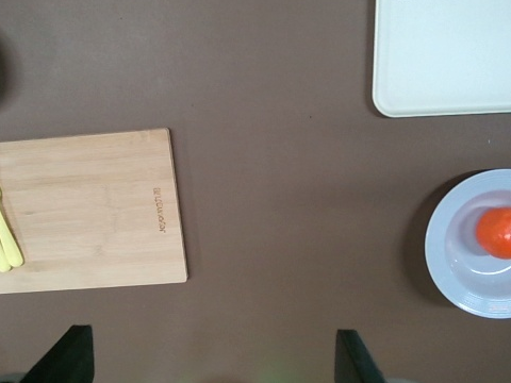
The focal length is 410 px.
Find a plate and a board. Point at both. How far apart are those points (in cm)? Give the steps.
Plate: pixel (456, 276), depth: about 63.1 cm
Board: pixel (79, 206), depth: about 61.0 cm
Difference in the image plane: about 58.1 cm
Depth difference = 63.1 - 61.0 = 2.1 cm
Straight-line distance = sqrt(difference in the image plane^2 + depth difference^2) = sqrt(58.1^2 + 2.1^2) = 58.1 cm
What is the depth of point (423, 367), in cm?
70.1
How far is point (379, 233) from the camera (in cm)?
63.5
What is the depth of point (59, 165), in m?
0.593
